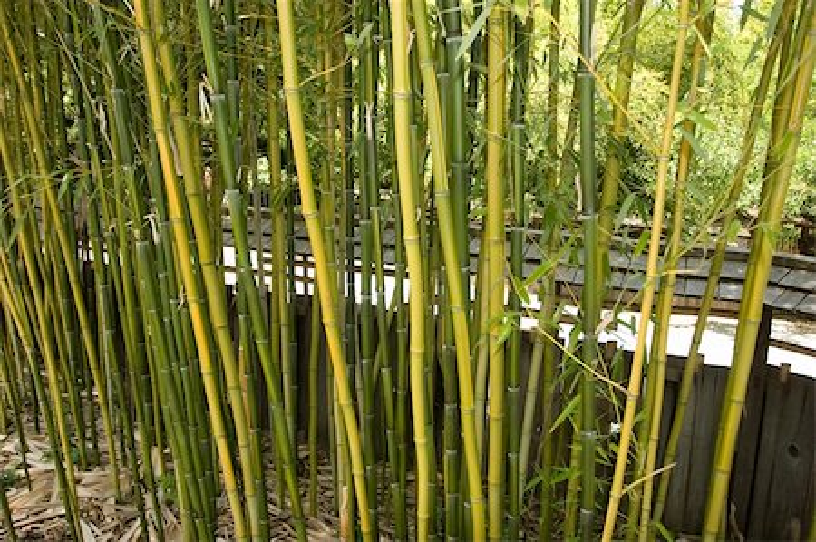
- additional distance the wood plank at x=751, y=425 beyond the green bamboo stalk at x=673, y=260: 4 feet.
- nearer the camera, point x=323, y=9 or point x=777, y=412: Point x=323, y=9.
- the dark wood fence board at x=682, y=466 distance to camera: 14 feet.
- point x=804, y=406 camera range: 13 feet.
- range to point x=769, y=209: 10 feet.
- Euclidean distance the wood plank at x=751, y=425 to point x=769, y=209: 5 feet.
